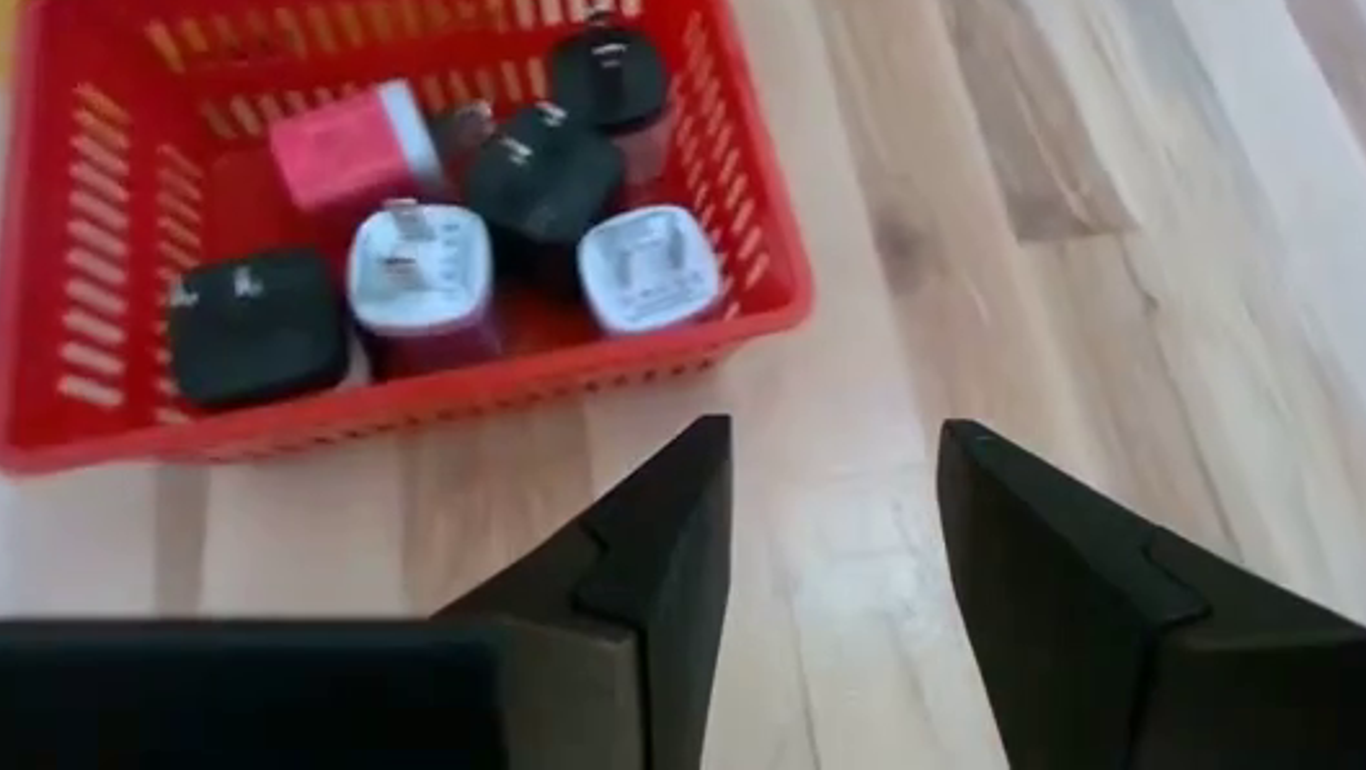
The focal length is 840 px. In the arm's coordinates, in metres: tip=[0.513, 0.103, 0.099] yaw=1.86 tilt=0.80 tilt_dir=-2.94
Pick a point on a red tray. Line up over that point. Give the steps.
Red tray: at (89, 399)
Where the gripper would land: (763, 571)
Gap right in the image ≈ -0.141 m
Gap up in the image ≈ 0.024 m
Image right, in the arm's axes = (cos(yaw), sin(yaw)) = (cos(1.86), sin(1.86)) = (-0.285, 0.958)
Image up, in the arm's axes = (-sin(yaw), cos(yaw)) = (-0.958, -0.285)
Move = gap right * image right + gap up * image up = -0.141 * (-0.285, 0.958) + 0.024 * (-0.958, -0.285) = (0.017, -0.142) m
New position = tip + move = (0.513, 0.103) + (0.017, -0.142) = (0.530, -0.039) m
Distance to move = sqrt(0.017^2 + (-0.142)^2) = 0.143 m
Lined up to begin with (within 0.02 m)? 0.143 >= 0.02, so no
